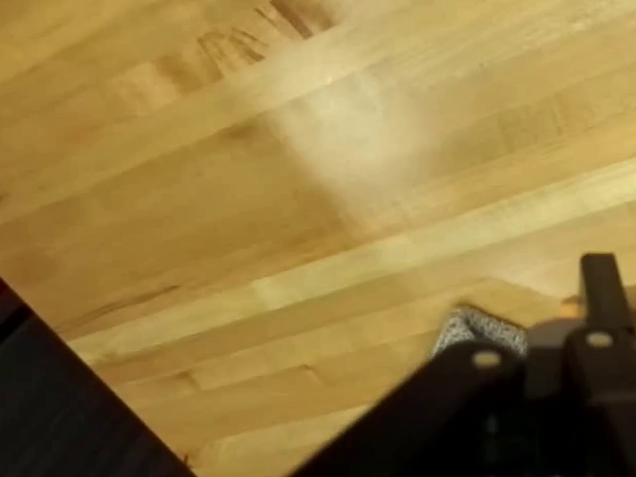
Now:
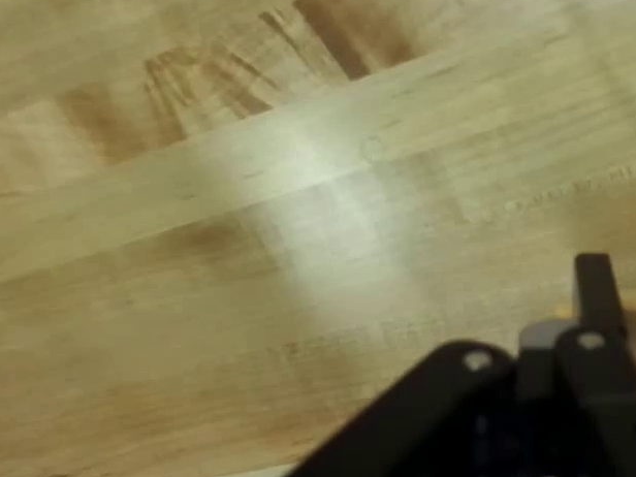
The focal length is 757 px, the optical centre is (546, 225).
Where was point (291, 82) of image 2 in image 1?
[274, 43]
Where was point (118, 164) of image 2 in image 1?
[189, 94]
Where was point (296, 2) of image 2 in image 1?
[271, 1]
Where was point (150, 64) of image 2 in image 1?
[200, 39]
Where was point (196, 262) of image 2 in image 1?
[237, 147]
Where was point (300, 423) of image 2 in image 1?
[307, 238]
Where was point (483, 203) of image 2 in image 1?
[384, 100]
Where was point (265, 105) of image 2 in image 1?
[262, 56]
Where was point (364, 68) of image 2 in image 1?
[310, 33]
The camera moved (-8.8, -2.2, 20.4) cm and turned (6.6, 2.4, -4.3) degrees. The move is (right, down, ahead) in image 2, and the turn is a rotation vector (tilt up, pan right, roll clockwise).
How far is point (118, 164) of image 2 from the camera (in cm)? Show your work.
In image 1: (189, 94)
Lens distortion: small
Corrected for the turn = (189, 94) rotated by (-6.6, -2.4, 4.3) degrees = (163, 153)
Shift in x = 163 - 118 = 45 px
Pixels from centre = 163 - 546 = -383 px
Depth = (focal length * move right - pixels from centre * move ahead) / shift = (757 * (-8.8) - (-383) * 20.4) / 45 = (-6661.6 - (-7813.2)) / 45 = 1151.6 / 45 = 25.6 cm
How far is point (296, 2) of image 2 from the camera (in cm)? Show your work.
In image 1: (271, 1)
Lens distortion: small
Corrected for the turn = (271, 1) rotated by (-6.6, -2.4, 4.3) degrees = (257, 70)
Shift in y = 70 - 2 = 68 px
Pixels from centre = 70 - 225 = -155 px
Depth = (focal length * move down - pixels from centre * move ahead) / shift = (757 * (-2.2) - (-155) * 20.4) / 68 = (-1665.4 - (-3162)) / 68 = 1496.6 / 68 = 22.0 cm
